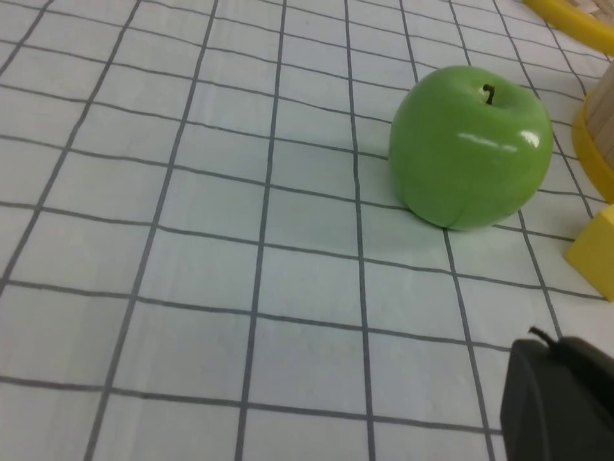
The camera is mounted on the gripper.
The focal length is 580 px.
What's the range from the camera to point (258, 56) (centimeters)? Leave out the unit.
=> 35.8
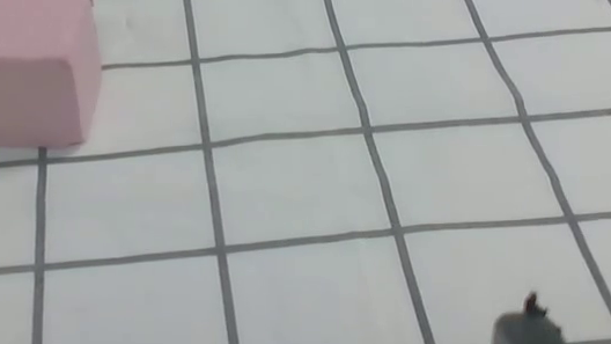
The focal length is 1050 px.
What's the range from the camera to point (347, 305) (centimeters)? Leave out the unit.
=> 26.9
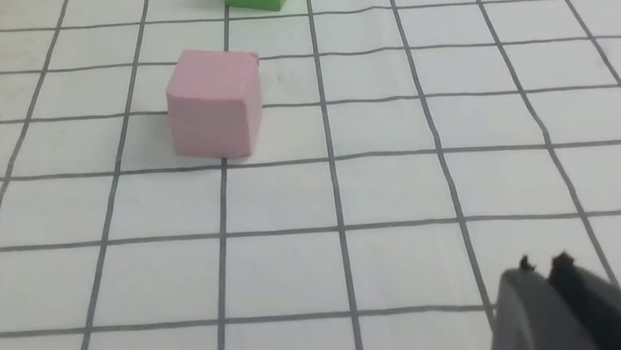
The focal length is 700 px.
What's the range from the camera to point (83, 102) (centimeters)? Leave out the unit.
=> 34.5
